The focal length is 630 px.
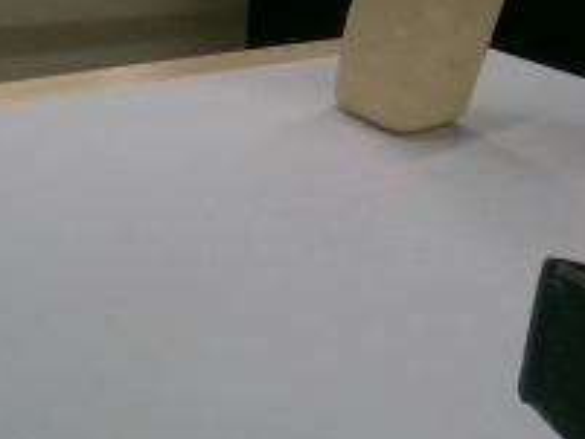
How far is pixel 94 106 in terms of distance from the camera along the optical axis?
45.2 cm

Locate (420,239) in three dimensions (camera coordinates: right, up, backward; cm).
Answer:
(6.6, -1.1, -36.0)

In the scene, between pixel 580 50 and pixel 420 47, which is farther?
pixel 580 50

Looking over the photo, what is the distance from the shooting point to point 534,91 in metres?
0.629

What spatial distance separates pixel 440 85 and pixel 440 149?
1.74 inches

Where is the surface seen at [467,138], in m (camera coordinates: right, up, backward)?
(0.124, 0.060, -0.504)

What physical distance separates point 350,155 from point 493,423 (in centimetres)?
23.1

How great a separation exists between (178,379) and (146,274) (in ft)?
0.223

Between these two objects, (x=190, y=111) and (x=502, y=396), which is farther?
(x=190, y=111)

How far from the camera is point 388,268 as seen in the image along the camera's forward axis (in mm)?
330

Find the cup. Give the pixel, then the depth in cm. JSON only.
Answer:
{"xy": [417, 39], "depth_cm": 45.0}

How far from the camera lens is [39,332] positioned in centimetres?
24.0

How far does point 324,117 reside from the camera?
0.499m

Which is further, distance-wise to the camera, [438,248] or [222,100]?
[222,100]

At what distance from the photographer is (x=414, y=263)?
33.8 cm

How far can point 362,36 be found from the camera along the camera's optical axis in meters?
0.475

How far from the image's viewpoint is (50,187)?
1.115 feet

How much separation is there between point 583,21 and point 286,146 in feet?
2.519
